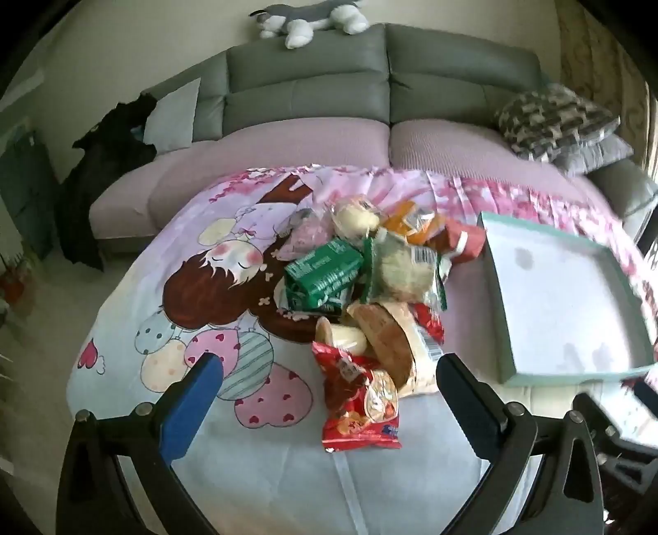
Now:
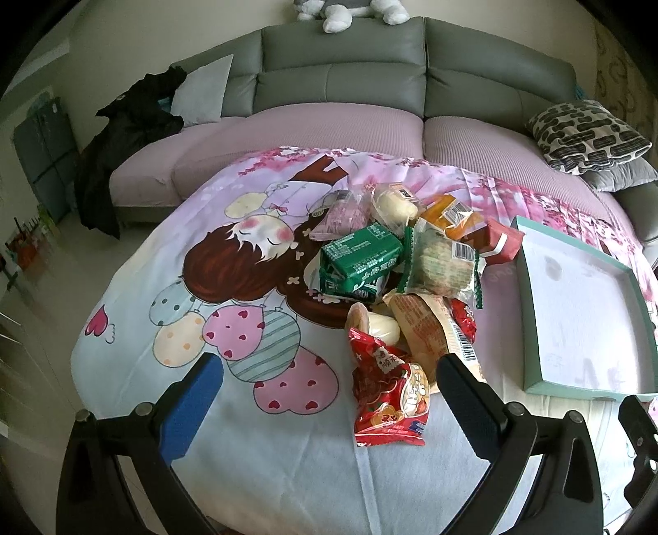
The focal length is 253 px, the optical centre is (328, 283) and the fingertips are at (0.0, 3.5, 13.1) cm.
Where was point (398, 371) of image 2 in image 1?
[360, 379]
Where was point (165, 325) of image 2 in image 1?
[150, 353]
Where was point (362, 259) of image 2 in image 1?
[323, 275]
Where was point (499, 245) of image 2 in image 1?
[461, 245]
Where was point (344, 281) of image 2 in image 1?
[307, 298]
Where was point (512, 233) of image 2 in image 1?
[474, 230]
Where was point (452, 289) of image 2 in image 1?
[415, 295]
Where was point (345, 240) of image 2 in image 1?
[307, 258]
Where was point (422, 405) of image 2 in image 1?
[389, 409]
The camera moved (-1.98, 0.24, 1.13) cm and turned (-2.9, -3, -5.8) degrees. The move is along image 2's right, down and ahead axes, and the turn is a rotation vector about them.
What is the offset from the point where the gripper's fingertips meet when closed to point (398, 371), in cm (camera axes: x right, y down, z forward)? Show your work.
Same point in image 1: (360, 379)
Lens distortion: too large to triangulate
Depth by eye ≈ 14.2 cm
Right of the camera ≈ 4.2 cm
Down from the camera ≈ 5.3 cm
Offset = (right, down, depth) - fingertips = (4.2, 5.3, 14.2) - (0.0, 3.5, 13.1) = (4.2, 1.8, 1.1) cm
Between the fingers? no
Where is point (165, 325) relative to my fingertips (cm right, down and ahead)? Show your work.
Same point in image 1: (150, 353)
Lens distortion: too large to triangulate
Depth by eye ≈ 22.4 cm
Right of the camera ≈ -17.0 cm
Down from the camera ≈ 4.4 cm
Offset = (right, down, depth) - fingertips = (-17.0, 4.4, 22.4) - (0.0, 3.5, 13.1) = (-17.0, 0.9, 9.3) cm
Between the fingers? no
